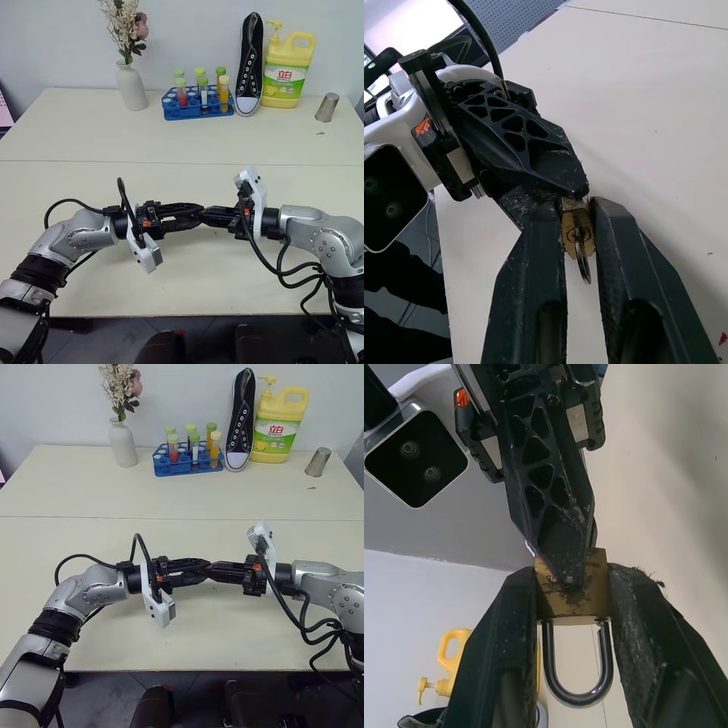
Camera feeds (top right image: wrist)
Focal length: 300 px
**Depth reading at the small silvery key located at [582, 251]?
1. 2.9 centimetres
2. 16.8 centimetres
3. 5.2 centimetres
4. 9.4 centimetres**
4.

**depth from camera for the spot at [633, 163]
1. 47.8 centimetres
2. 25.4 centimetres**
2.

**If you stretched a string from the small silvery key located at [582, 251] straight to the spot at [638, 205], how long would it be?
1. 14.6 centimetres
2. 5.3 centimetres
3. 24.3 centimetres
4. 8.8 centimetres**
1.

**Farther one, the spot at [579, 242] or the spot at [638, 205]?
1. the spot at [579, 242]
2. the spot at [638, 205]**
2.

